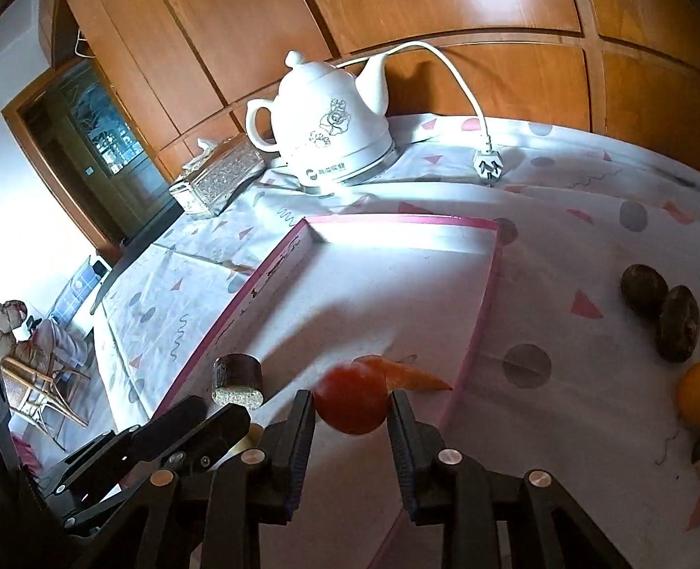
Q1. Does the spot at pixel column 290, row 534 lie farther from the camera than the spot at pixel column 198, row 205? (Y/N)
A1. N

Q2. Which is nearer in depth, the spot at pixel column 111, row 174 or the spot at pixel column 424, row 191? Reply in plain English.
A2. In the comparison between the spot at pixel column 111, row 174 and the spot at pixel column 424, row 191, the closer to the camera is the spot at pixel column 424, row 191.

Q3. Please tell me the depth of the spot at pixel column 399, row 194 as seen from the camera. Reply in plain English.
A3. The distance between the camera and the spot at pixel column 399, row 194 comes out to 30.5 centimetres.

